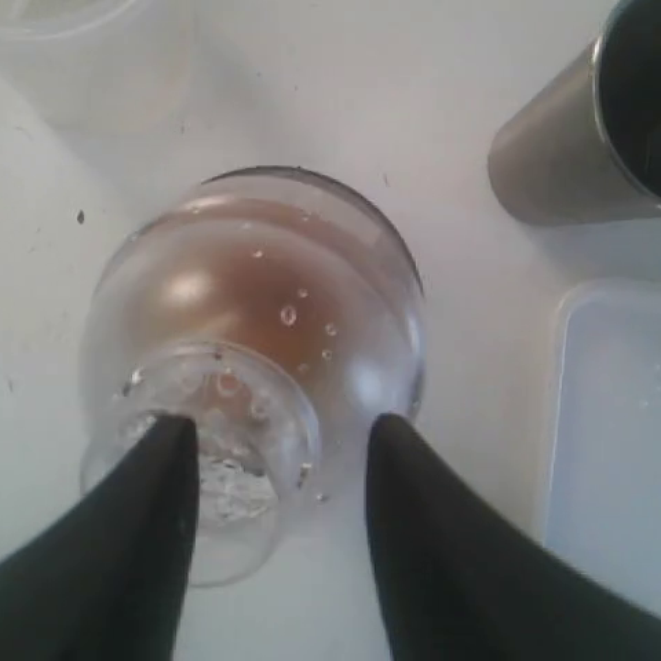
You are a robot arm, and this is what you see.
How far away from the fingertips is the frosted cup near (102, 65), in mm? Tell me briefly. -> From the end effector fingertips to the frosted cup near (102, 65) it is 188mm.
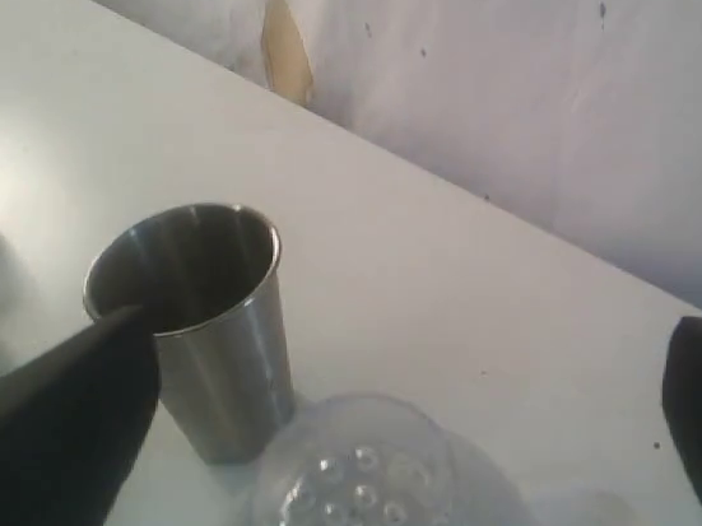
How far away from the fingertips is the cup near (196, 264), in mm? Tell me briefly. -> From the end effector fingertips to the cup near (196, 264) it is 251mm.
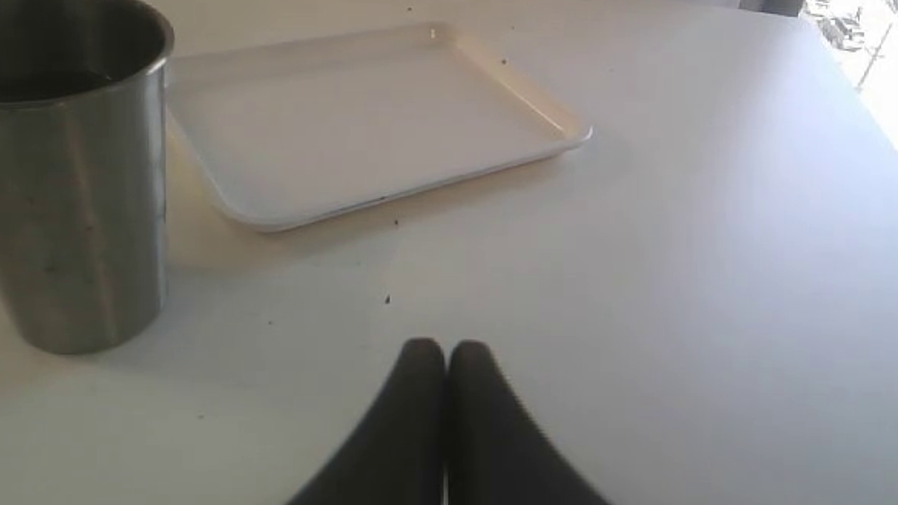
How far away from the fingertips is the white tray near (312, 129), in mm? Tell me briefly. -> From the end effector fingertips to the white tray near (312, 129) it is 358mm.
